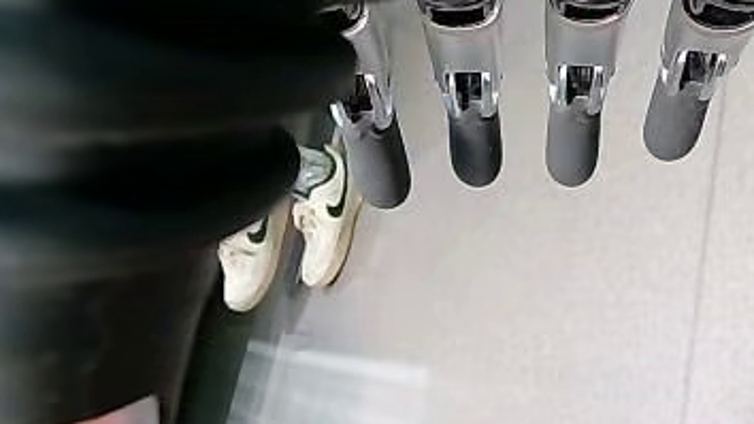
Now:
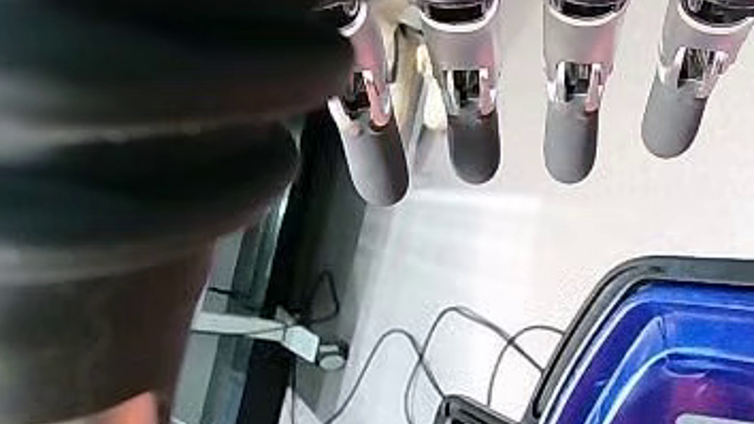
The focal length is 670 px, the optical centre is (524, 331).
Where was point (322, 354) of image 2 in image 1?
out of view
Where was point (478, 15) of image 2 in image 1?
on the gripper
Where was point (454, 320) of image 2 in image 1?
out of view
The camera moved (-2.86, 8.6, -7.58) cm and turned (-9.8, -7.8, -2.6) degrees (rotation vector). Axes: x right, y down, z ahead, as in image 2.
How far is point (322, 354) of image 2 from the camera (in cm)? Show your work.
Match in image 1: out of view, so can't triangulate
Depth ≈ 135.1 cm
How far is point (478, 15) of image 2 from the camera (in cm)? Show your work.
Match in image 1: it moves with the camera, so can't triangulate
Depth ≈ 12.5 cm
